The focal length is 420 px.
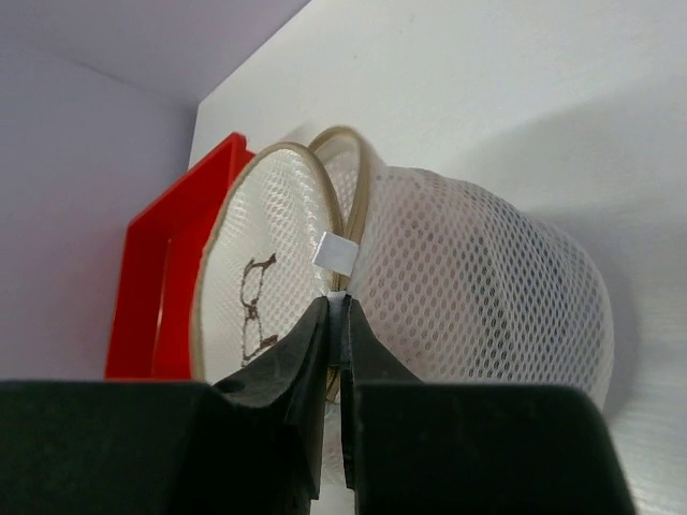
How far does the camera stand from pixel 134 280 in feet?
2.52

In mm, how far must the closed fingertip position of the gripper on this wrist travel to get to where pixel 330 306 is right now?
13

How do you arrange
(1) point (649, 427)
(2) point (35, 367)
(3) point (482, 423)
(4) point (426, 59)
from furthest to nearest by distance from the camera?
(2) point (35, 367) → (4) point (426, 59) → (1) point (649, 427) → (3) point (482, 423)

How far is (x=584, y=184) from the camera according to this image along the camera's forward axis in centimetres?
25.6

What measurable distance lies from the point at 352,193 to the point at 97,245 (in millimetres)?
754

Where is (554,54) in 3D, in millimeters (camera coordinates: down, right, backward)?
(-139, 140, -289)

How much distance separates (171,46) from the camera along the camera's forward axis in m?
0.70

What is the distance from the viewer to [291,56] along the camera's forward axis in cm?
58.6

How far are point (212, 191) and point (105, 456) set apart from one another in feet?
2.03

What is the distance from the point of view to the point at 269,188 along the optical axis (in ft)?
0.64

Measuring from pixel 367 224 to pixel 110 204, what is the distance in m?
0.78

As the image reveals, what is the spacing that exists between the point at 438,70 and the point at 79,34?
0.65 meters

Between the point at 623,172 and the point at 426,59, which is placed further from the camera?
the point at 426,59

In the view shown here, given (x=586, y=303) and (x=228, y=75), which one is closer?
(x=586, y=303)

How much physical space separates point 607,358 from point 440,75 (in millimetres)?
267

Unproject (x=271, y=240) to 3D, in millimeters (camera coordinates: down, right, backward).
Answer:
(-7, -37, -191)

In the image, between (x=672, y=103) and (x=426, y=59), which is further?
(x=426, y=59)

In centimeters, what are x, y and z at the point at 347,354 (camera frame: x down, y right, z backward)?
(2.2, -0.1, -9.4)

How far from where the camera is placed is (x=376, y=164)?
0.17 metres

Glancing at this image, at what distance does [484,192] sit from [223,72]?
0.70m

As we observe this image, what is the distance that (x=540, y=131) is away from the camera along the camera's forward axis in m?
0.28

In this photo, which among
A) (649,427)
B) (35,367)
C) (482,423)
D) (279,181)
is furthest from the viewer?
(35,367)

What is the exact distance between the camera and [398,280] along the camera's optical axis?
154 millimetres

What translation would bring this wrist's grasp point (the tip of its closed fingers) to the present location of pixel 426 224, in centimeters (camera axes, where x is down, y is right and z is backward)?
(-3.0, 3.4, -1.6)

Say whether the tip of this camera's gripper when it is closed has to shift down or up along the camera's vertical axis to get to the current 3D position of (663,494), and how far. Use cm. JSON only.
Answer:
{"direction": "down", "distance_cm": 9.6}

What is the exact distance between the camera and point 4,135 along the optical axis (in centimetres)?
68.6

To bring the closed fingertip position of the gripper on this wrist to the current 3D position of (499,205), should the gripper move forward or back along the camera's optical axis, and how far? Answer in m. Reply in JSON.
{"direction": "forward", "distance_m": 0.042}
